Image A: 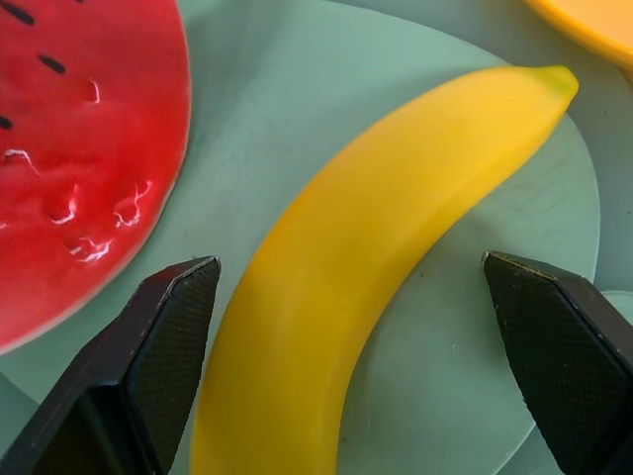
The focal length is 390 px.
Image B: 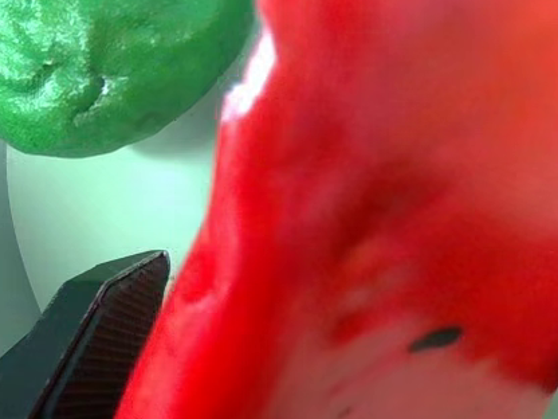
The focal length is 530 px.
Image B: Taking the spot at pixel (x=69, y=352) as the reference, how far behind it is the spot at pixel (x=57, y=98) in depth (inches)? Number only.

1.8

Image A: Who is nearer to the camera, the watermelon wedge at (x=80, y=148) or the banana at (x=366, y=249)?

banana

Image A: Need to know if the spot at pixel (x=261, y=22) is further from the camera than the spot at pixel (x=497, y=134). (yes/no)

yes

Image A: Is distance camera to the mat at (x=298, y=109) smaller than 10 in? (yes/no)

yes

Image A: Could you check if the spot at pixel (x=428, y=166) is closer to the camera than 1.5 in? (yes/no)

no

